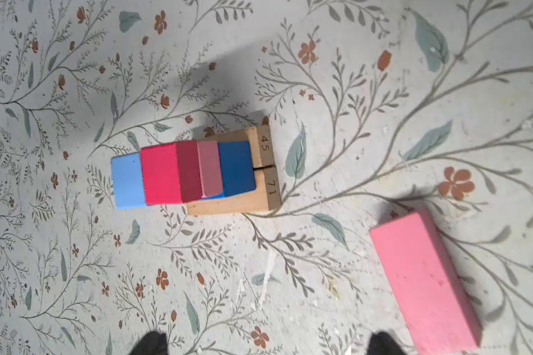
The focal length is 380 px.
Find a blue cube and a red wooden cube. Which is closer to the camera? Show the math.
Blue cube: pixel (128, 189), depth ≈ 21.5 cm
Red wooden cube: pixel (170, 161), depth ≈ 19.3 cm
Comparison: 19.3 < 21.5
Closer: red wooden cube
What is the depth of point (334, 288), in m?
0.224
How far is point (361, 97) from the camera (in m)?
0.210
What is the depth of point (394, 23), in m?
0.197
